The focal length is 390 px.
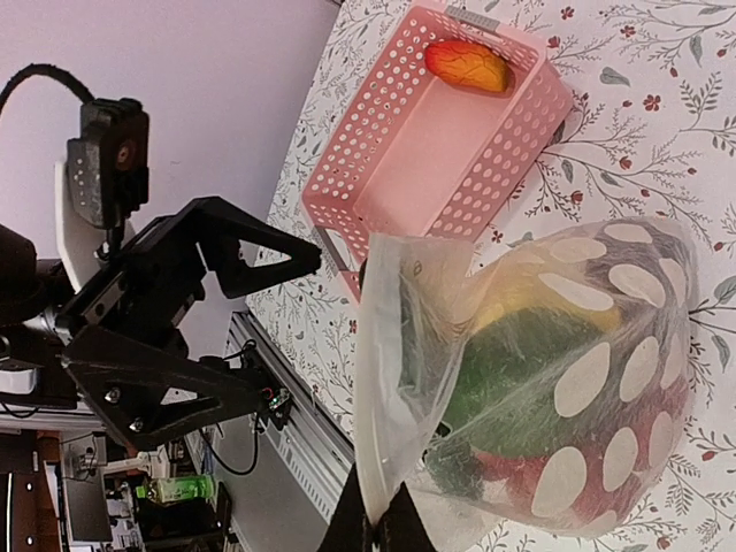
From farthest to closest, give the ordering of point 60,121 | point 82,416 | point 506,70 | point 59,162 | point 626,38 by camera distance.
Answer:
point 82,416 → point 60,121 → point 506,70 → point 626,38 → point 59,162

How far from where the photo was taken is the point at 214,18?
59.0cm

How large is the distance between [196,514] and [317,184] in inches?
156.60

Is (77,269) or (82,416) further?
(82,416)

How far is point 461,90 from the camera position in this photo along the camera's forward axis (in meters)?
0.406

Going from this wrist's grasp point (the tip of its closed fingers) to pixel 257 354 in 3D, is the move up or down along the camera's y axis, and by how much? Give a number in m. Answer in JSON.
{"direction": "down", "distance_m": 0.100}

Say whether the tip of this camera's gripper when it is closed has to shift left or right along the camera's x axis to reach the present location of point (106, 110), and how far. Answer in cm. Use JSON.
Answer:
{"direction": "left", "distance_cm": 10.7}

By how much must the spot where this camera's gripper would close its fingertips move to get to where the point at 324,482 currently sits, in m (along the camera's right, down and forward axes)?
(-0.068, 0.253, 0.425)

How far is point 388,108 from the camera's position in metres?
0.447

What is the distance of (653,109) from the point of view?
245 millimetres

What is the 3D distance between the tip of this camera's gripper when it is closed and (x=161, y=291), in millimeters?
159

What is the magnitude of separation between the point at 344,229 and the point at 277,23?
1.662ft

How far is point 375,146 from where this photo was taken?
0.476 metres

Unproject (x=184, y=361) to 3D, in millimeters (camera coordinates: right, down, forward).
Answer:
(-70, 33, 135)

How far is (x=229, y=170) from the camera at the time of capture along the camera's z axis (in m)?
0.725

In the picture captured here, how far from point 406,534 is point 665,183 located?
30.9 cm

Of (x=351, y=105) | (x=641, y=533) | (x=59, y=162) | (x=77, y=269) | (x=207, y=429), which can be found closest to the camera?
(x=59, y=162)

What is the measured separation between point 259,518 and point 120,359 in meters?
0.735

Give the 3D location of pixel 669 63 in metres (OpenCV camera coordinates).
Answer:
(0.253, -0.177, 0.230)

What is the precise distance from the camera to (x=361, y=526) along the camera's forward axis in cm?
6.3

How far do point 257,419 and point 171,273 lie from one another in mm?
576

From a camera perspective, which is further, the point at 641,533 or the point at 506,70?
the point at 506,70

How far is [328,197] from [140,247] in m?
0.338

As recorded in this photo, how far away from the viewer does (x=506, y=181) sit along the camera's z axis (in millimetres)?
328

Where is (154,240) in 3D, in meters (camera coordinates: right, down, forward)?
(-0.114, -0.018, 0.186)

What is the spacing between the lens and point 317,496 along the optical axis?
53.0 cm

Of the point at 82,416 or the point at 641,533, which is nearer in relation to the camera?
the point at 641,533
